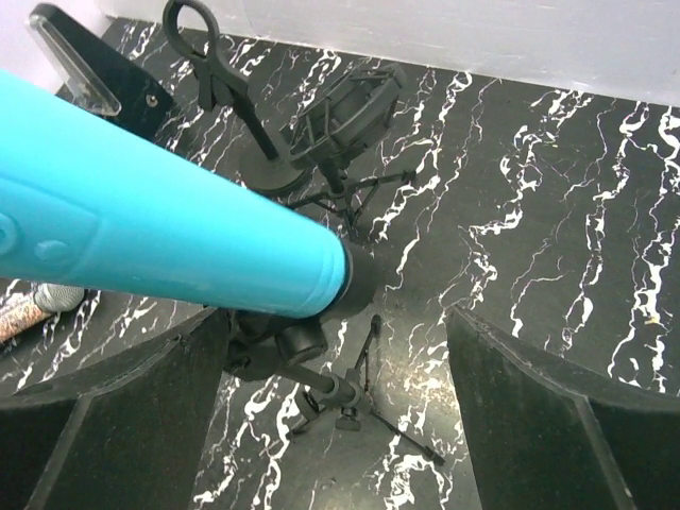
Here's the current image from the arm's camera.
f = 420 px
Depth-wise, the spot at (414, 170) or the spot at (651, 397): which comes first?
The spot at (651, 397)

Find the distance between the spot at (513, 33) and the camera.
51 cm

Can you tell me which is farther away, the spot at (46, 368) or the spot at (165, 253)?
The spot at (46, 368)

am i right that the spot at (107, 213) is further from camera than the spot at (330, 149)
No

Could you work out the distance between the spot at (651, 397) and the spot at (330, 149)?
21 cm

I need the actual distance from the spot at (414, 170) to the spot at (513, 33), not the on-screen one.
20 cm

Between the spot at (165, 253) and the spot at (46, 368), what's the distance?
60 cm

